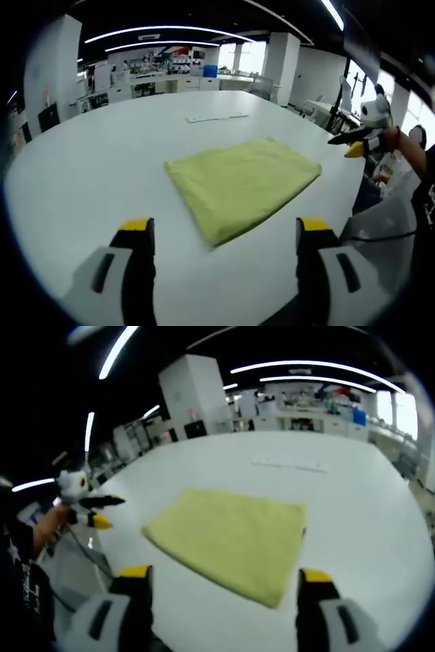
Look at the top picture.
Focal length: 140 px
The range from the camera to the folded yellow-green garment at (241, 183) is thirty centimetres.
The surface at (259, 112) and the surface at (280, 211) differ in depth, and the closer of them is the surface at (280, 211).
The distance from the camera to the surface at (105, 191) is twenty-two centimetres.
From the lens, the surface at (248, 276) is about fifteen centimetres away.
